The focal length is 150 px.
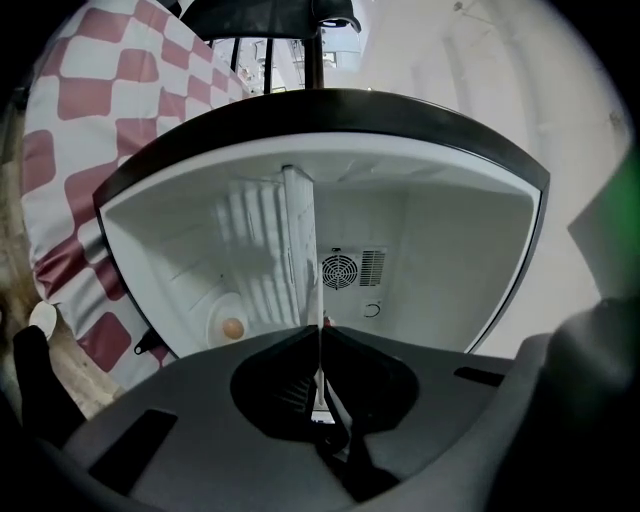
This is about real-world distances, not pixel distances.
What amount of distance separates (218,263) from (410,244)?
38.1 centimetres

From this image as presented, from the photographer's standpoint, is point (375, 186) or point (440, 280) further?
point (375, 186)

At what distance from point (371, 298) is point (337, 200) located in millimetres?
235

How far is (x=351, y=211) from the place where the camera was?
261 millimetres

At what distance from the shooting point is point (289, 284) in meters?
0.337

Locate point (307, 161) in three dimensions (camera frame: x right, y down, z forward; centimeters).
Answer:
(-0.9, -6.2, 9.1)

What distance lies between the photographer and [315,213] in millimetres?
265

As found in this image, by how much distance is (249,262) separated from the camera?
12.45 inches

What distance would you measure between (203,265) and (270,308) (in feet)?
0.647

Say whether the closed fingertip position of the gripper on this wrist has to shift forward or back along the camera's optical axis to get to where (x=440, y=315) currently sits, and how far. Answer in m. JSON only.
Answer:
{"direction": "forward", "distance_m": 0.061}

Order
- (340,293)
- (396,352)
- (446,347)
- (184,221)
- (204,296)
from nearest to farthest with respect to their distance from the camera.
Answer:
(396,352) < (446,347) < (184,221) < (204,296) < (340,293)

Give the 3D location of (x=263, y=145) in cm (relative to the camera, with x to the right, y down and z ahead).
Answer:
(-2.6, -4.9, 5.7)

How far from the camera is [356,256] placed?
29.4 cm

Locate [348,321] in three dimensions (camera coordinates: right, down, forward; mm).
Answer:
(74, 176, 374)

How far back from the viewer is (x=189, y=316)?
0.197m

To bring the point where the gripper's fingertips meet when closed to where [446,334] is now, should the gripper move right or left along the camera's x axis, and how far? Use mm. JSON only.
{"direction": "right", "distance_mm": 162}

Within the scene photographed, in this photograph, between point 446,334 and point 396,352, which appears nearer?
point 396,352

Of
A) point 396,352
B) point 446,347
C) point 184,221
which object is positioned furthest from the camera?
point 184,221

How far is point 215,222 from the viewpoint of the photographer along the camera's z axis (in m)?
0.267

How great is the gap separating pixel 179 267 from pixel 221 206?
5.59 inches

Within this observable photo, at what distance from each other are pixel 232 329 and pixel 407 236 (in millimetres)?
405

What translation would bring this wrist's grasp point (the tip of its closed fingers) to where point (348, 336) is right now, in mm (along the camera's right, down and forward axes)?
(9, -4, -26)

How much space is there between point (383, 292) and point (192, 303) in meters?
0.387

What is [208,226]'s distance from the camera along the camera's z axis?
0.249 metres

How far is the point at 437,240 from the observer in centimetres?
18.3

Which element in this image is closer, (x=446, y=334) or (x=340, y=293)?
(x=446, y=334)

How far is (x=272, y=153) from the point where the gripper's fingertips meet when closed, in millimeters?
115
